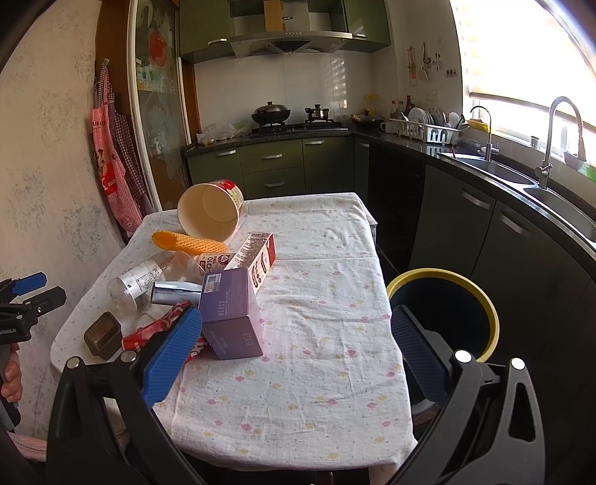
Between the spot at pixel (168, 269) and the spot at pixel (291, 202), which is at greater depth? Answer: spot at pixel (291, 202)
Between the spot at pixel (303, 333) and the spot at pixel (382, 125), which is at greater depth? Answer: spot at pixel (382, 125)
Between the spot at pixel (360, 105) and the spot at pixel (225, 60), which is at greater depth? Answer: spot at pixel (360, 105)
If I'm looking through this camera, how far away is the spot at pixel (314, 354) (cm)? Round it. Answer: 24
